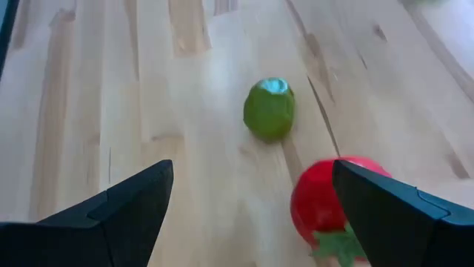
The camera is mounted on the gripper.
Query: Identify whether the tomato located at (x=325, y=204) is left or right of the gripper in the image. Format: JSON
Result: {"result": "right"}
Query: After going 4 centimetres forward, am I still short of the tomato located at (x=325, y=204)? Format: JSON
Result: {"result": false}
